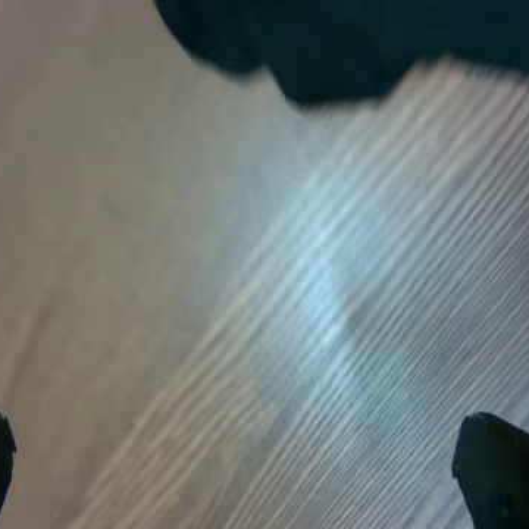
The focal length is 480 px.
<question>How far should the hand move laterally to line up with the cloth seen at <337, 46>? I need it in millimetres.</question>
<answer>57 millimetres right</answer>
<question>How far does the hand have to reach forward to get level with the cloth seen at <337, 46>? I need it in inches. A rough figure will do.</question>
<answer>9 inches</answer>
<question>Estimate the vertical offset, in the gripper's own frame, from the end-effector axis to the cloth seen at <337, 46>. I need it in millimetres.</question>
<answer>71 millimetres up</answer>
